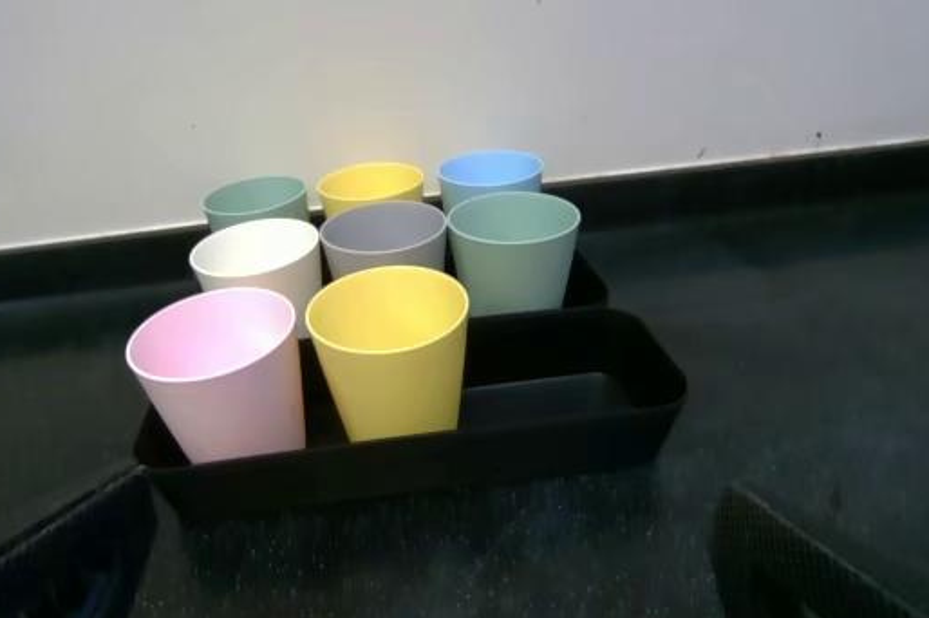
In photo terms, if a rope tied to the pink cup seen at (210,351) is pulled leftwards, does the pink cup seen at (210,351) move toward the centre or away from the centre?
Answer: away from the centre
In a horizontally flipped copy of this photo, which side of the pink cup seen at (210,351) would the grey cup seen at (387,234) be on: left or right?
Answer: left
